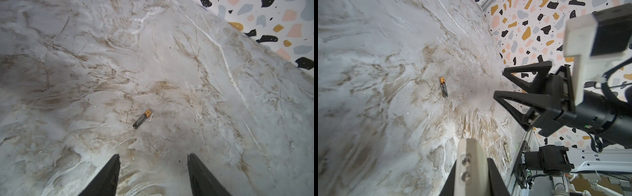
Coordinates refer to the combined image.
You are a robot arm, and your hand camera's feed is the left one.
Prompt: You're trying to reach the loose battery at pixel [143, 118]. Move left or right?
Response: Left.

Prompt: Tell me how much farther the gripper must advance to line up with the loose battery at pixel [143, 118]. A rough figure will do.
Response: 0.11 meters.

